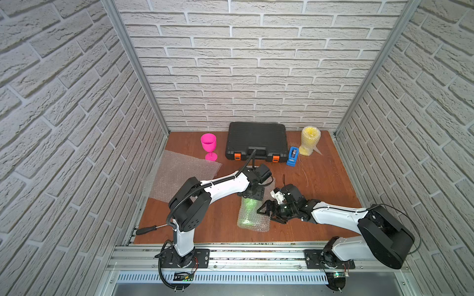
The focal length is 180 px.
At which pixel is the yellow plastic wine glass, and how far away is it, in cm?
(311, 135), 101.2 cm
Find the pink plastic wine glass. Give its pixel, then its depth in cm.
(207, 139), 99.1 cm
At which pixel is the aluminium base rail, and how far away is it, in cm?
(225, 265), 74.2 cm
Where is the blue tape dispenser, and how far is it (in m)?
(294, 152), 1.054 m
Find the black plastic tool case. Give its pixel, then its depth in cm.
(268, 142), 107.3 cm
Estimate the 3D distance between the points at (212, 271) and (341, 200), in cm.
71.5
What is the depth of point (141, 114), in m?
0.961
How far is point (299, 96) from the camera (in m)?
1.057
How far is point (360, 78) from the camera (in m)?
0.960
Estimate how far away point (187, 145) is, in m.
1.159
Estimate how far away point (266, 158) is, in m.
1.036
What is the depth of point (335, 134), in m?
1.260
